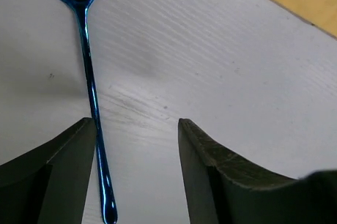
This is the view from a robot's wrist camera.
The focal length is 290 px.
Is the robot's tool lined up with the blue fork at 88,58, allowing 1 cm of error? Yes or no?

no

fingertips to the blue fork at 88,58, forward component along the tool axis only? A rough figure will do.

Still 3 cm.

